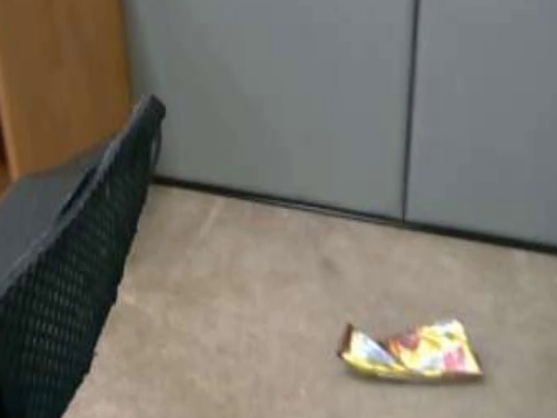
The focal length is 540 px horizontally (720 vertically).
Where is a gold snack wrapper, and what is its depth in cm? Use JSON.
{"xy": [434, 352], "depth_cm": 75.8}
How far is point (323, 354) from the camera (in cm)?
77.7
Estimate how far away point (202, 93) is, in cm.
103.5
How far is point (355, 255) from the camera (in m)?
0.959
